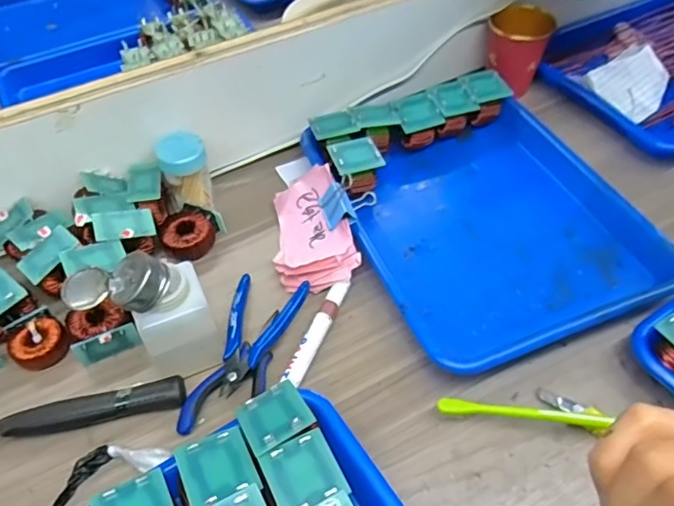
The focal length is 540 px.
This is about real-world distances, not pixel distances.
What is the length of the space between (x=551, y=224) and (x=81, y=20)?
0.774 metres

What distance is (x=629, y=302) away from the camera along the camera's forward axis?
1.535 ft

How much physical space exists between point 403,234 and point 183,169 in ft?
0.718

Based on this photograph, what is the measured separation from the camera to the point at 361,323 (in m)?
0.463

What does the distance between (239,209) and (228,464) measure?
0.295m

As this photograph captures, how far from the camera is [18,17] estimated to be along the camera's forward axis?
32.82 inches

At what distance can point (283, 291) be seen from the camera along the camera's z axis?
0.486 meters

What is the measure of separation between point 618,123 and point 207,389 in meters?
0.539

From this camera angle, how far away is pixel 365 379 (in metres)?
0.429

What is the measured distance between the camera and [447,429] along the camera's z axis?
0.401m

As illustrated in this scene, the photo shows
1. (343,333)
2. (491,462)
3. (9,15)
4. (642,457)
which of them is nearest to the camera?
(642,457)

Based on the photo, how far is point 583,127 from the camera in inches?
26.57

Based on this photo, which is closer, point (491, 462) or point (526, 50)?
point (491, 462)

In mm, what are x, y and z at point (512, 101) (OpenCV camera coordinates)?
(201, -173, 633)

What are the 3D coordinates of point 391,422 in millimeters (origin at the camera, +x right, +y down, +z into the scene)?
(41, 129, 405)

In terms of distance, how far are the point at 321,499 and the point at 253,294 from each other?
0.210 m

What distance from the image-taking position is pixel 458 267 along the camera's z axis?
0.501m

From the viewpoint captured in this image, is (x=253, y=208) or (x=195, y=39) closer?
(x=253, y=208)

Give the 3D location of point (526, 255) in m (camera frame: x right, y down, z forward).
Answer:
(0.178, 0.003, 0.513)

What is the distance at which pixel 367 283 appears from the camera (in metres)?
0.486

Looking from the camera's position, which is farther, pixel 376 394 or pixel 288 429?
pixel 376 394

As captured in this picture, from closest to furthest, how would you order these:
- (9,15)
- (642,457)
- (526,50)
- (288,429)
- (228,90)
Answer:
(642,457)
(288,429)
(526,50)
(228,90)
(9,15)

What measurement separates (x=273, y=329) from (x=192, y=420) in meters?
0.094
